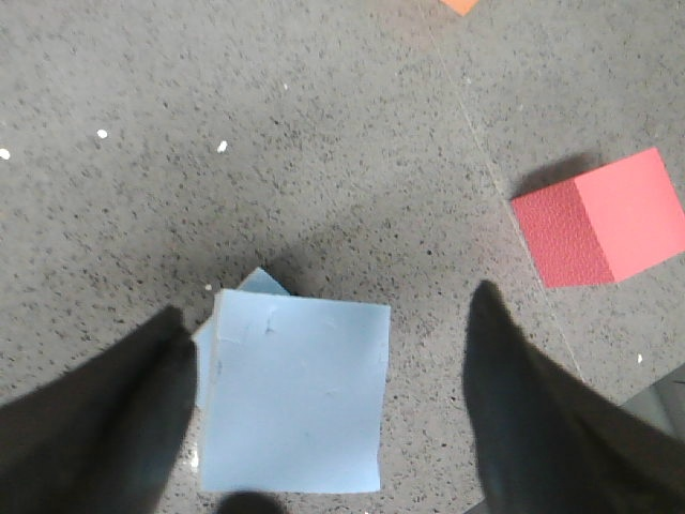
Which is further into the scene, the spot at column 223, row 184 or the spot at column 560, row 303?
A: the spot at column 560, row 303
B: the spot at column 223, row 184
A: the spot at column 560, row 303
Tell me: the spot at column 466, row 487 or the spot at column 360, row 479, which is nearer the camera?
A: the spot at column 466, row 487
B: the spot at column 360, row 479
B: the spot at column 360, row 479
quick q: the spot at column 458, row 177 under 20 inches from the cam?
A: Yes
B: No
A: Yes
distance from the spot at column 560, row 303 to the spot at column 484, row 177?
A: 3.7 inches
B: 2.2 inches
A: 3.7 inches
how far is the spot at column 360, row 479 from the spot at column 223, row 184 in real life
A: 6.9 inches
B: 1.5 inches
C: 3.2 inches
A: 6.9 inches
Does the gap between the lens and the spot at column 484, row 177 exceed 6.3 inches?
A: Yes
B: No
A: Yes
